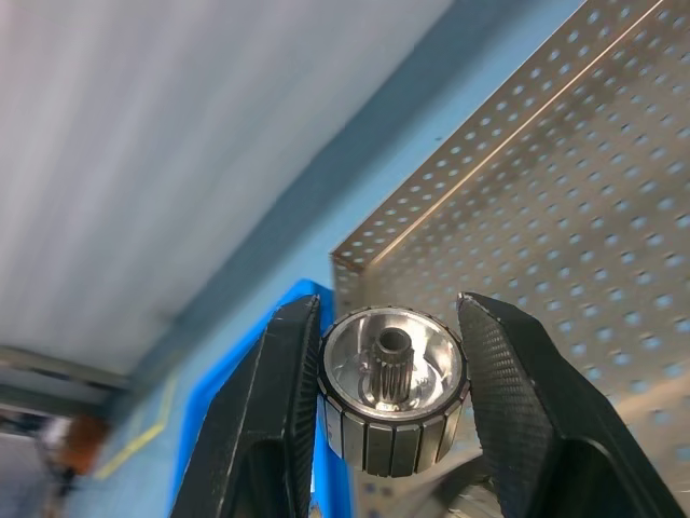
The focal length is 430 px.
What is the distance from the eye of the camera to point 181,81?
0.547m

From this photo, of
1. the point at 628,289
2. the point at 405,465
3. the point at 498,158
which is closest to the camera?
the point at 405,465

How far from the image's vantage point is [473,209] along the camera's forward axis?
1.120 feet

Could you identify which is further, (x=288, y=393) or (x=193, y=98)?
(x=193, y=98)

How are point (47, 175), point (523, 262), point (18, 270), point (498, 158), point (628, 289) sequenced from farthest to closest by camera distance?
point (18, 270), point (47, 175), point (498, 158), point (523, 262), point (628, 289)

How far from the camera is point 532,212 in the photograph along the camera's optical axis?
0.970 feet

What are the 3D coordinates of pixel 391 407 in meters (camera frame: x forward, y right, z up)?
(0.087, 0.011, -0.031)

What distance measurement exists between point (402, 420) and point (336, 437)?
0.017 m

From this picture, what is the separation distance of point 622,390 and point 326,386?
0.184 meters

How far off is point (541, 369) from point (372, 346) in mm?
34

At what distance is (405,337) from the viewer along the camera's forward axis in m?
0.088

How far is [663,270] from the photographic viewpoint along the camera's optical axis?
21.3cm

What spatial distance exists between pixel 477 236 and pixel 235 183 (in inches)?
17.48

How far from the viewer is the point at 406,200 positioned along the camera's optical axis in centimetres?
37.6

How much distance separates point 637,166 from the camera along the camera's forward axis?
24.9cm

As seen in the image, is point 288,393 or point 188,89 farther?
point 188,89

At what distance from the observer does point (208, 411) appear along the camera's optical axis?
0.216 ft

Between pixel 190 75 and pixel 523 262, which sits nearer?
pixel 523 262

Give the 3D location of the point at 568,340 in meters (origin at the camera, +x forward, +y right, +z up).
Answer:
(0.235, 0.127, -0.046)

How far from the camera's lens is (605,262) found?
9.38 inches

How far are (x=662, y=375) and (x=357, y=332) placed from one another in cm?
17.7

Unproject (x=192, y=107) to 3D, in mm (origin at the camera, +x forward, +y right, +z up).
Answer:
(573, -198, 204)

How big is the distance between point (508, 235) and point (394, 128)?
256 mm
